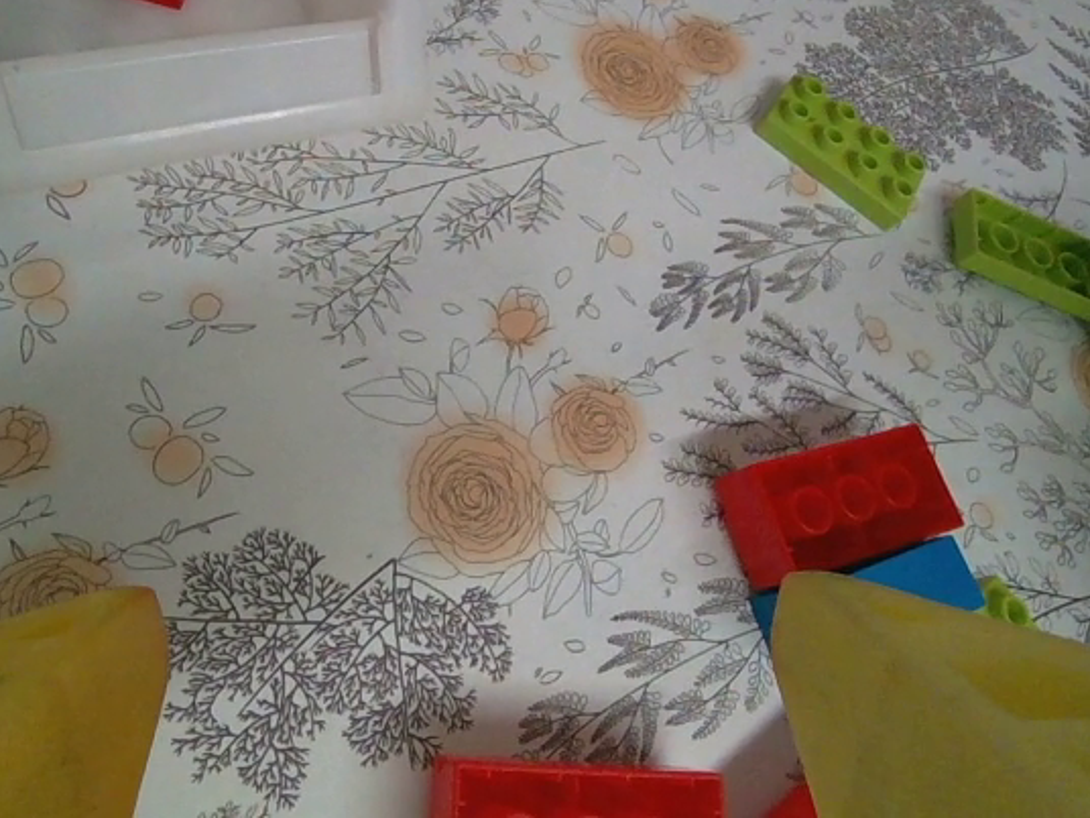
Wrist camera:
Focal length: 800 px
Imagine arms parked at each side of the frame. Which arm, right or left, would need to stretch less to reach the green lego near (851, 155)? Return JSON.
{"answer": "right"}
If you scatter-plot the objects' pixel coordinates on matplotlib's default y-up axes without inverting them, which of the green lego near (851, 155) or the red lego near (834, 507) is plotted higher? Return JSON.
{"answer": "the red lego"}
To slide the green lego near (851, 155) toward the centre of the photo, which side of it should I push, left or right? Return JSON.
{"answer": "right"}
